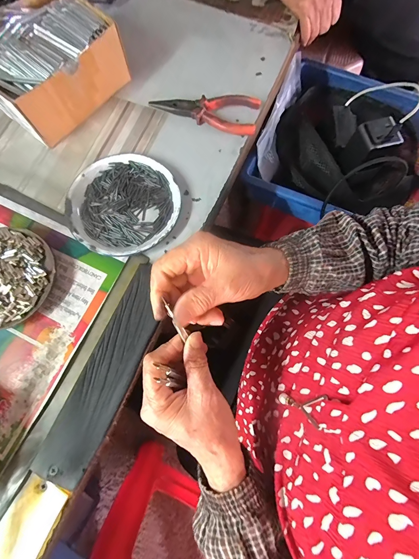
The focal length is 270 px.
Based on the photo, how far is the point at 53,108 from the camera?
1.074ft

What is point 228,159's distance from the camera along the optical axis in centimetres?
36.0

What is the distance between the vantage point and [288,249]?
0.26 metres

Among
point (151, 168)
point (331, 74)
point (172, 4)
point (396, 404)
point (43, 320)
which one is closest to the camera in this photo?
point (396, 404)

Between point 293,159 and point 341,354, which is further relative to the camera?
point 293,159

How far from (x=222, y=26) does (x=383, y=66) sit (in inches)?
17.76

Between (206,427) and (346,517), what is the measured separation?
110 mm

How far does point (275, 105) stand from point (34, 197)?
387mm

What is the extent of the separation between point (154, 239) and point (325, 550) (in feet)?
1.01

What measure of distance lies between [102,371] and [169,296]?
0.398 ft

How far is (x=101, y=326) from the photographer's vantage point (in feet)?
0.99

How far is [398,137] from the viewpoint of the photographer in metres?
0.40

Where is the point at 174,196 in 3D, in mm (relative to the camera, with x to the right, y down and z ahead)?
(-43, -102, 334)

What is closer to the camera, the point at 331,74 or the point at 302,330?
the point at 302,330

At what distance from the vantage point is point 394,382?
191mm

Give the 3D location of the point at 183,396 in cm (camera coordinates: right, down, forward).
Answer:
(-2.3, 10.1, 23.5)

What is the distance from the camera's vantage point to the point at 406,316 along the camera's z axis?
20.9cm

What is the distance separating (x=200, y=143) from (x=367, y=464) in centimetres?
37.9

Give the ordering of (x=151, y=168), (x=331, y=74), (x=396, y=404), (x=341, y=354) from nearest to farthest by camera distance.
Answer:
1. (x=396, y=404)
2. (x=341, y=354)
3. (x=151, y=168)
4. (x=331, y=74)

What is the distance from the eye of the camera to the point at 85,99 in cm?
35.3

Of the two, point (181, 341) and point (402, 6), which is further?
point (402, 6)

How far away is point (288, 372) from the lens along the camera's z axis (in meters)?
0.28

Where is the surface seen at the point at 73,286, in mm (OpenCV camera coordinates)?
(-156, 8, 313)
